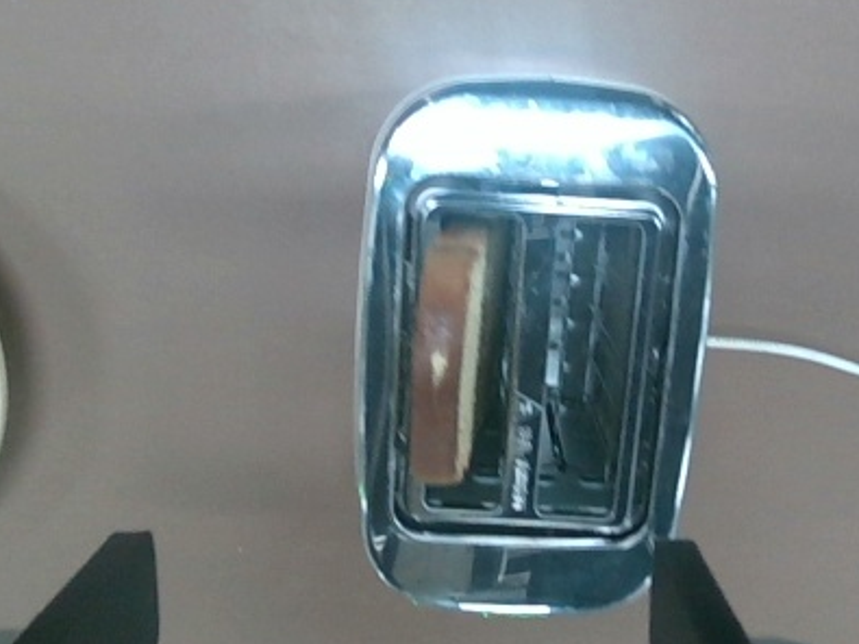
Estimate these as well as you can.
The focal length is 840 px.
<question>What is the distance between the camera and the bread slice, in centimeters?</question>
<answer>33.2 cm from the camera.</answer>
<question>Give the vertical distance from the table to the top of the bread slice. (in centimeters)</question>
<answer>Its top is 22.5 cm up.</answer>
